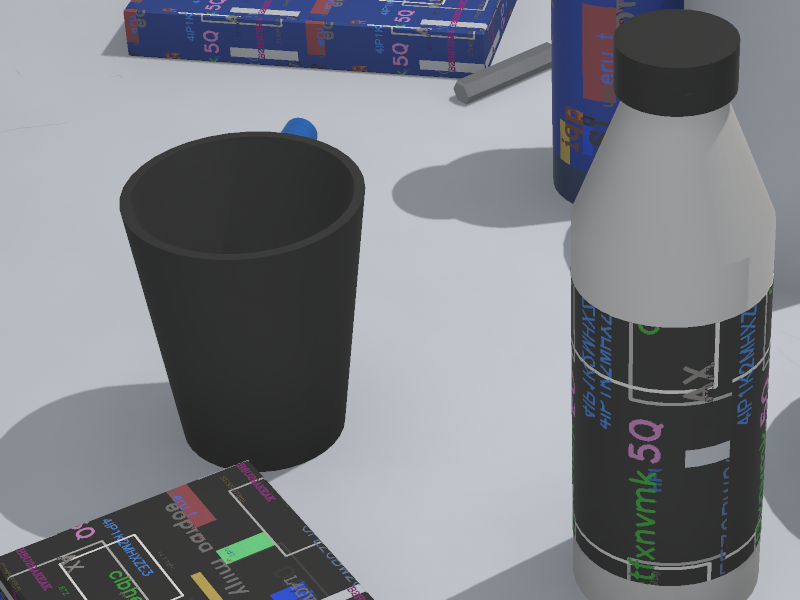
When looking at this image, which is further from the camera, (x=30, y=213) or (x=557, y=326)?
(x=30, y=213)

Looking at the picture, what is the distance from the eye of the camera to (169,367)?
2.265ft

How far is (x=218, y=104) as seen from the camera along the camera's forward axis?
0.886 metres

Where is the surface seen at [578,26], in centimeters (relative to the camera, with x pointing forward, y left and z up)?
(77.5, -5.8, 8.9)

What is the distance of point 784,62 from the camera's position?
719mm

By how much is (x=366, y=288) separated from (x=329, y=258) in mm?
119

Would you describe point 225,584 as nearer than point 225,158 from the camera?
Yes

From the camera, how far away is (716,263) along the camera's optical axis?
57.2 cm

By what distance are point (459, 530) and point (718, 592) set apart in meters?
0.080

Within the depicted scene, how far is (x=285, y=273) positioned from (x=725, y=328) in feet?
0.432

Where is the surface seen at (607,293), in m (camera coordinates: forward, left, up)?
(0.584, -0.051, 0.002)

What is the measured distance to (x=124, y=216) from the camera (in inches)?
26.26

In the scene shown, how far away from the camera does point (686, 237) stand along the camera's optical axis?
1.869 ft

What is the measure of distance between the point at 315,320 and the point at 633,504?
0.364ft

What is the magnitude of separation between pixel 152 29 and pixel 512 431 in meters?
0.278

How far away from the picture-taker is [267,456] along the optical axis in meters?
0.696

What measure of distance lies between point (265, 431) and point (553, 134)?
0.598 feet

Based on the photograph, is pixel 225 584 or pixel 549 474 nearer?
pixel 225 584

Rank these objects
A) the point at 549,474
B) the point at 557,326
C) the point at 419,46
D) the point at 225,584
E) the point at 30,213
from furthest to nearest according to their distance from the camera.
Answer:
the point at 419,46 > the point at 30,213 > the point at 557,326 > the point at 549,474 > the point at 225,584

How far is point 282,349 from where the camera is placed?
2.197 feet

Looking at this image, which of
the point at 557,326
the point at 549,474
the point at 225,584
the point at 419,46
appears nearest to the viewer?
the point at 225,584

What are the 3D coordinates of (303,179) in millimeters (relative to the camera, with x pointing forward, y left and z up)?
(702, 28, 36)

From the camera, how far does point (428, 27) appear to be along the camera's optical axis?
885mm
